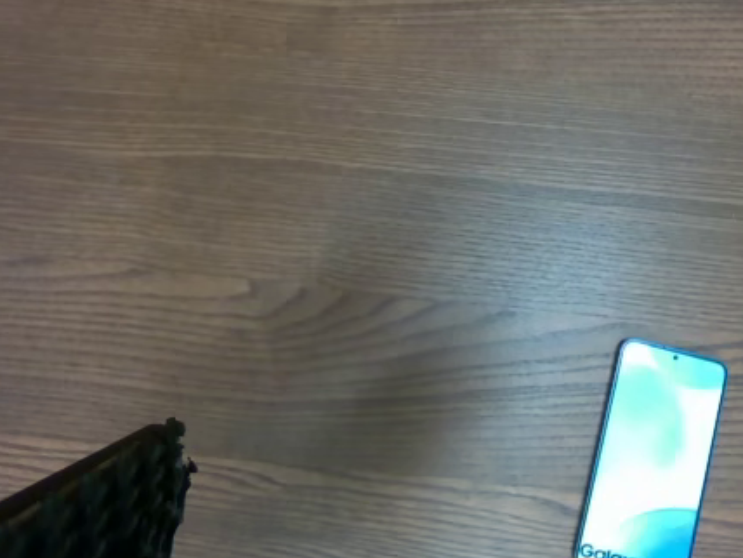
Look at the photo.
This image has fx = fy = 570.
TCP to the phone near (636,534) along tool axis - 18.5 cm
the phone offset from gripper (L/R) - right by 12.1 cm
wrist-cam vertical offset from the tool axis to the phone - down by 25.8 cm
